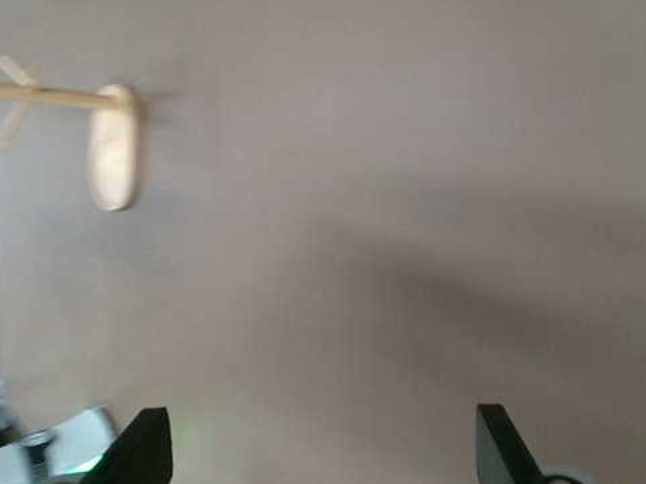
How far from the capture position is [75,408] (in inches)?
47.17

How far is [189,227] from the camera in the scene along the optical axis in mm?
811

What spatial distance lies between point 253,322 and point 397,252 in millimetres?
272

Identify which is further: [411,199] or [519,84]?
[411,199]

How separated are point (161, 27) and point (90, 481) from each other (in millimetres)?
817

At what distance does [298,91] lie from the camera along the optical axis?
24.35 inches

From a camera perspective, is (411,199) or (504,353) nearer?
(504,353)

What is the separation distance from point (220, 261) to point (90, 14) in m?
0.566

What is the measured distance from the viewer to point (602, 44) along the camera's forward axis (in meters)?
0.385

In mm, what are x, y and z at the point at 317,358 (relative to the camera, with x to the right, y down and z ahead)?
(-6, 144, 644)

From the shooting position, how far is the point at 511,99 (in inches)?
17.34

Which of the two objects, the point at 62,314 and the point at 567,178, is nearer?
the point at 567,178

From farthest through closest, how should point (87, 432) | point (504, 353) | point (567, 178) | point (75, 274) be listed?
point (75, 274) → point (87, 432) → point (504, 353) → point (567, 178)

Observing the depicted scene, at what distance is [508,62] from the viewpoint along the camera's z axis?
0.439m

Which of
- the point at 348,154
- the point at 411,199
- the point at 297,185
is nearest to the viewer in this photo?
the point at 411,199

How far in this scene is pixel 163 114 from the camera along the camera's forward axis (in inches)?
32.67

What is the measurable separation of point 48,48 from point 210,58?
0.581 metres

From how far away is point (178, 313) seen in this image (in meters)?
0.858

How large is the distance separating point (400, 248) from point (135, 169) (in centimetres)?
56.1

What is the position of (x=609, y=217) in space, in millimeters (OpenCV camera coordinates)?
(228, -20, 396)

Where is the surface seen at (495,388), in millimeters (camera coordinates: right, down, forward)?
(163, 138, 481)

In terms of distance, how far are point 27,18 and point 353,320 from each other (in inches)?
42.32

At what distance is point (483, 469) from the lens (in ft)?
0.448
